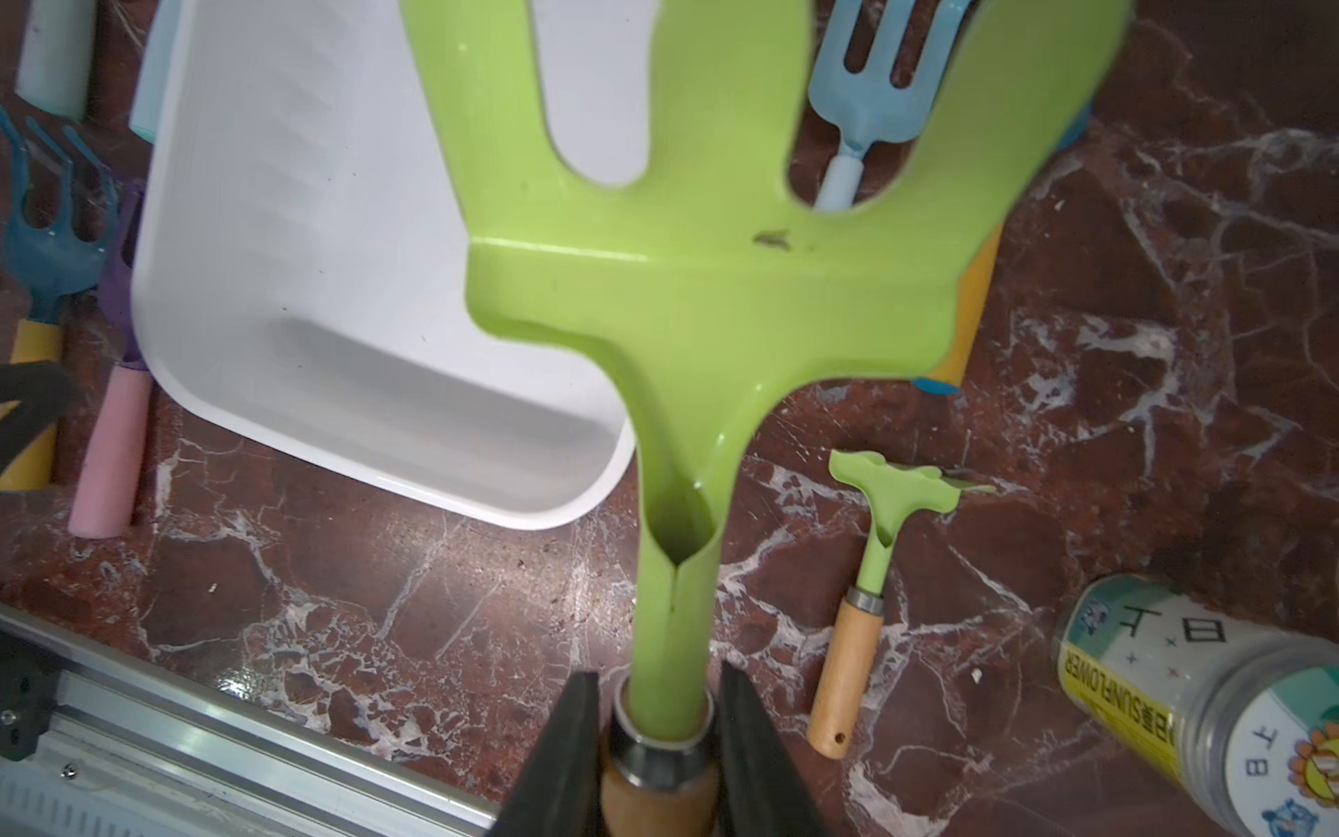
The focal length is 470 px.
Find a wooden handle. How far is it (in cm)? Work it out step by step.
Position in the image: (844, 678)
Endpoints: (822, 754), (863, 610)
Apparent size = √((863 - 822)² + (754 - 610)²) = 150 px
Actual size ≈ 7.8 cm
Distance = focal length · actual size / apparent size = 470 · 7.8 / 150 = 24.4 cm
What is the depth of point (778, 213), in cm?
6.3
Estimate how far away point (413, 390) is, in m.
0.283
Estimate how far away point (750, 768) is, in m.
0.059
